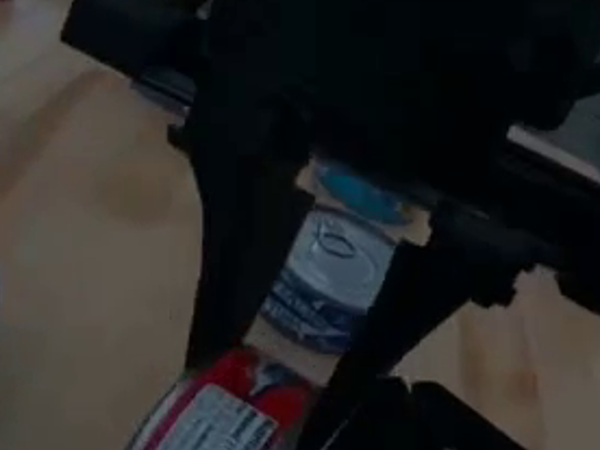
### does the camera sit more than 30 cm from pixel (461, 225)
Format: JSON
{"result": false}

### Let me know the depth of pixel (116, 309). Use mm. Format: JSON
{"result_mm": 313}

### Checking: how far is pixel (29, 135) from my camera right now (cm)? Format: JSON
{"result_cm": 40}

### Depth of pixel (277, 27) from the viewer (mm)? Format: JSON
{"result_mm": 139}

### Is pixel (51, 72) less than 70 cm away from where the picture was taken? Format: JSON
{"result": true}

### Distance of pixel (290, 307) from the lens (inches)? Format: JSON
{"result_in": 13}

